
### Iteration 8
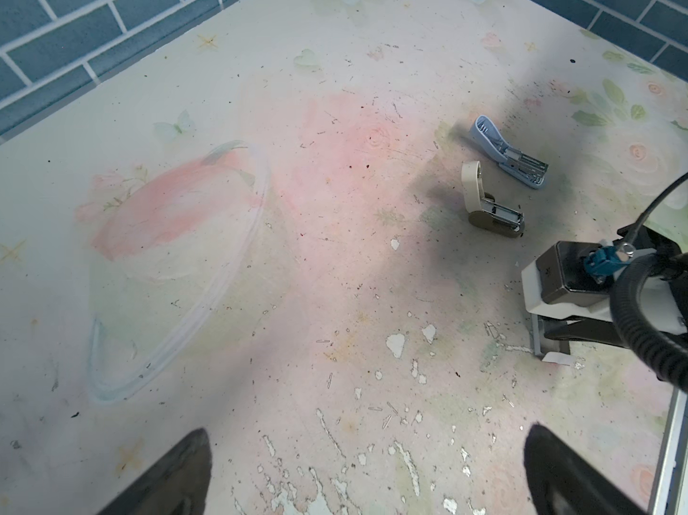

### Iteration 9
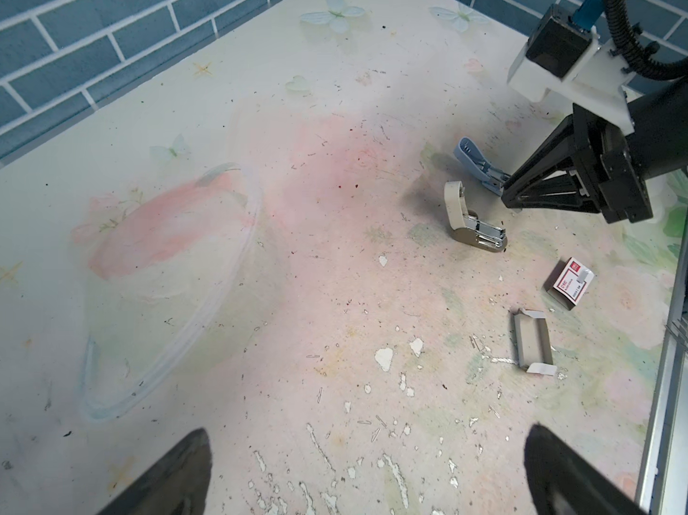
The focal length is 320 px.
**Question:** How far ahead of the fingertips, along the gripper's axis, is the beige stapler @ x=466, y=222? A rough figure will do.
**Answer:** About 0.27 metres.

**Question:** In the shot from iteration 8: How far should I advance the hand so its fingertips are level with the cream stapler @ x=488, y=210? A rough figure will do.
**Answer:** About 0.26 metres.

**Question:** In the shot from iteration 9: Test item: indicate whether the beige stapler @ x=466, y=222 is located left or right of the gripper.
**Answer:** Right.

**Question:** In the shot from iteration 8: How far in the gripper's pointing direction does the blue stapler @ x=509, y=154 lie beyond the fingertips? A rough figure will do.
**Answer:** About 0.34 metres.

